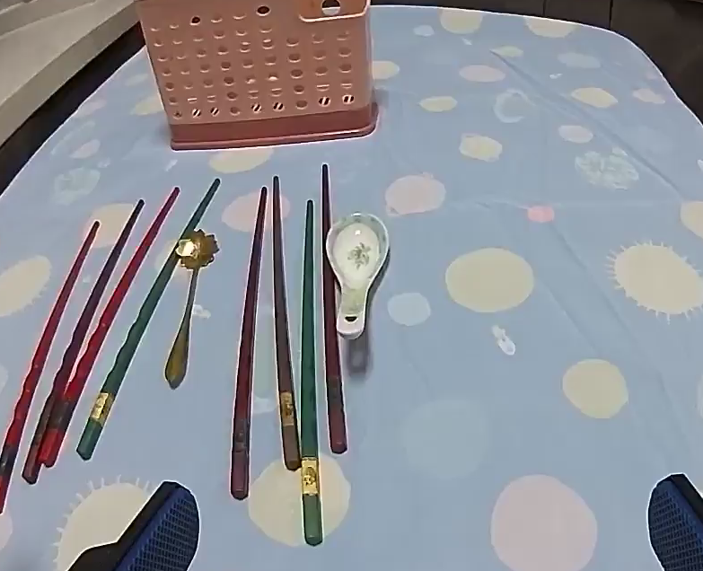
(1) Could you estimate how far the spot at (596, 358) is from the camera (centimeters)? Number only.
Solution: 27
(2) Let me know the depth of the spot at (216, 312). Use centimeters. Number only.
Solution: 32
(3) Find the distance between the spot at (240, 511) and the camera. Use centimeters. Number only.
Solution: 23
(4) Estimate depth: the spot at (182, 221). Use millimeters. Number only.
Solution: 393
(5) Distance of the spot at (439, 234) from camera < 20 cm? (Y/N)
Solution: N
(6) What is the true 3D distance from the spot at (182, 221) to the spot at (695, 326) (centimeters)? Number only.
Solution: 35
